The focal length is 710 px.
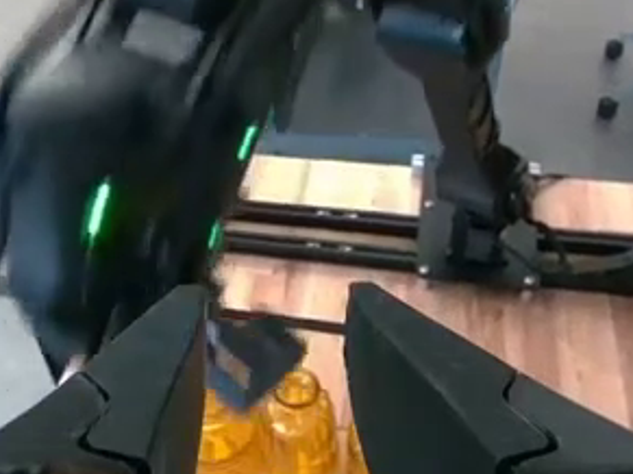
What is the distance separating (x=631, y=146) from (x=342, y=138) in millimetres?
877

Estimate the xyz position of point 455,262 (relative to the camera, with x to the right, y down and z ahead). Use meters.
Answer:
(0.147, 0.026, 0.794)

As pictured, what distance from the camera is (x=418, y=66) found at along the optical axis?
51.0cm

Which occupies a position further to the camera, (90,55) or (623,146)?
(623,146)

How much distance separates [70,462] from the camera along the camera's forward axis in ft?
0.18

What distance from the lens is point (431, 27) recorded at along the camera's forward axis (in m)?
0.47

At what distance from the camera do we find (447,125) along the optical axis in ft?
1.92

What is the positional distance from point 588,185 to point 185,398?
35.57 inches

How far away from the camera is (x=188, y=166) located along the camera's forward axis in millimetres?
276

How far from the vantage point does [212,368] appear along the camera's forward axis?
34.4 cm

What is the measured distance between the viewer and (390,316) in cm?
9.4

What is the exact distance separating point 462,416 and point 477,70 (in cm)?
45.1

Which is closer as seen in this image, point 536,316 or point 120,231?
point 120,231

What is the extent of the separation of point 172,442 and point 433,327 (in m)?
0.04

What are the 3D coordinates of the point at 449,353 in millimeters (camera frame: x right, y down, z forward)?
(15, 13, 84)

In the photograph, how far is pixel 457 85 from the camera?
1.682 ft

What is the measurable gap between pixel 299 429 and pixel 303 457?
32 millimetres

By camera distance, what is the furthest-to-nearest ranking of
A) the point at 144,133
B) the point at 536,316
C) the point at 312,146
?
the point at 312,146 → the point at 536,316 → the point at 144,133

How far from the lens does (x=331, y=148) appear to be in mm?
2075

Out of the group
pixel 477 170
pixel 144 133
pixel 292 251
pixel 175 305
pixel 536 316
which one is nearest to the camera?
pixel 175 305

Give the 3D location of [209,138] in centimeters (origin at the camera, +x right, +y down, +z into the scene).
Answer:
(-4.3, -4.0, 27.8)

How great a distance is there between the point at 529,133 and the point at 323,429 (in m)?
1.95

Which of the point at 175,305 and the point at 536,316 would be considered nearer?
the point at 175,305
